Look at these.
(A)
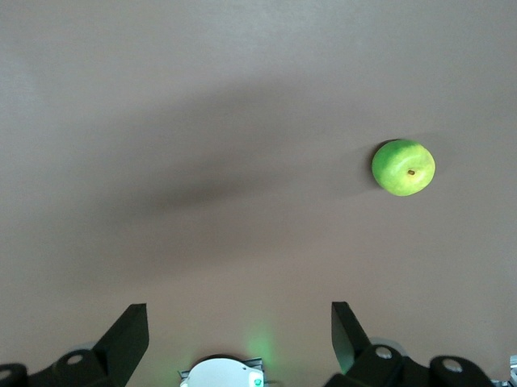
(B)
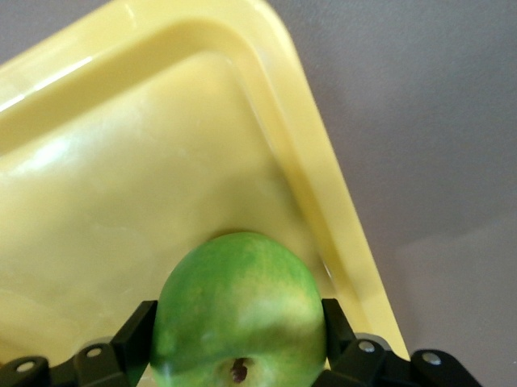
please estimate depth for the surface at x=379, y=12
13.0 cm
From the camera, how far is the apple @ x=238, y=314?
11.9 cm
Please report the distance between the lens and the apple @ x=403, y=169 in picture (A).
43.1 cm
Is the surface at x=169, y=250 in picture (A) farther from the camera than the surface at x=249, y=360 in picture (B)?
Yep
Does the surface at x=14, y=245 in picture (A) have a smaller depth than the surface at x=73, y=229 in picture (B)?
Nope
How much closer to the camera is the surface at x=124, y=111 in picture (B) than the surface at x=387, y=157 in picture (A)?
30.1 cm
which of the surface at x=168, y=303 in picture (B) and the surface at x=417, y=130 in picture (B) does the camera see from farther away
The surface at x=417, y=130 in picture (B)
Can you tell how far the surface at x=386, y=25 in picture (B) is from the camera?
13.2 cm
